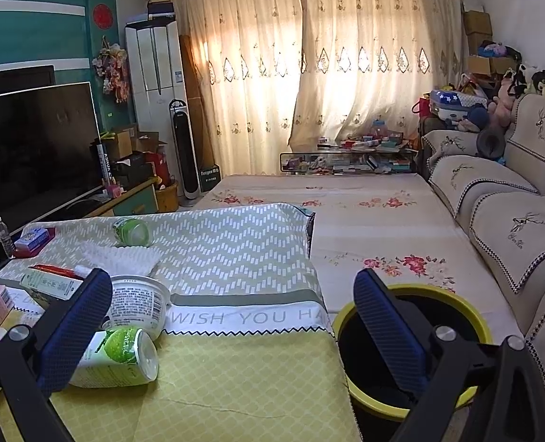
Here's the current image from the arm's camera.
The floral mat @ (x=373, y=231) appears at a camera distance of 1.53 metres.
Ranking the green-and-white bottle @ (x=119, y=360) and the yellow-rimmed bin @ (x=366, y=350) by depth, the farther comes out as the yellow-rimmed bin.
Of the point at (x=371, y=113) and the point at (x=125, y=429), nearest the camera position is the point at (x=125, y=429).
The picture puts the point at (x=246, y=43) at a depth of 2.47 metres.
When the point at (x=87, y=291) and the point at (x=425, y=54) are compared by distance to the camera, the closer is the point at (x=87, y=291).
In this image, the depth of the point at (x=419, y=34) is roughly 2.09 metres.
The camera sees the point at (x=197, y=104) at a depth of 2.72 metres.
